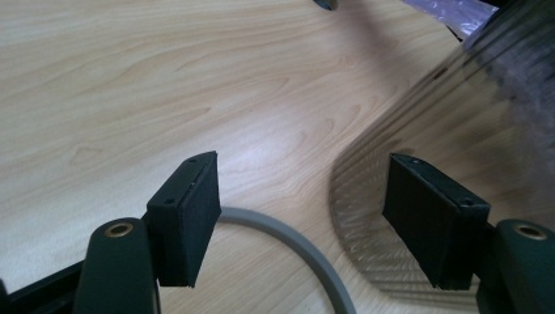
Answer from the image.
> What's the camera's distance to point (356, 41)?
0.387m
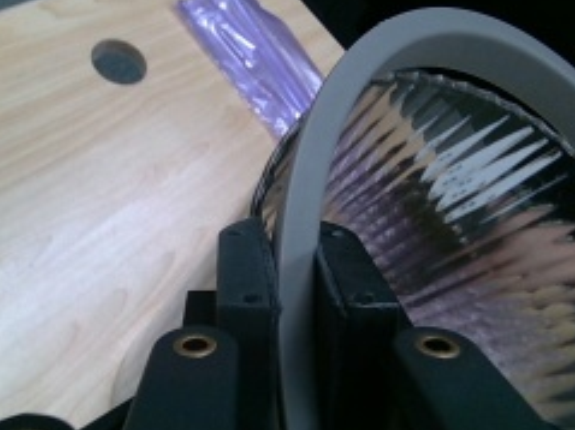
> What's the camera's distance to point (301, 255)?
0.094m
